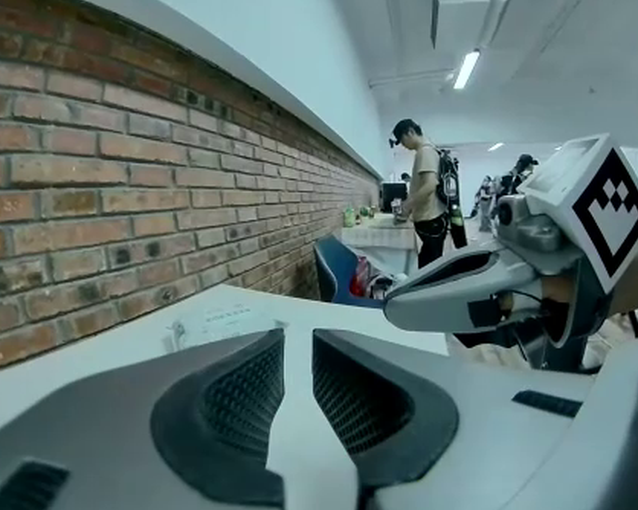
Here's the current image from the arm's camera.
| closer to viewer the spot at (290, 127) vs the spot at (177, 263) | spot at (177, 263) |
| closer to viewer the spot at (162, 235) vs the spot at (327, 75) | spot at (162, 235) |
| direct distance the spot at (188, 304)–the spot at (327, 75) (cm) | 147.2 |
| Distance (the spot at (290, 127), the spot at (177, 263)) (cm) | 91.5 |
| dist the spot at (176, 121) to the spot at (162, 101) (cm) | 6.5 |
| sensor-to-spot at (176, 121) distance (cm) | 47.8 |
| lens-to-spot at (188, 304) distance (cm) | 54.5 |
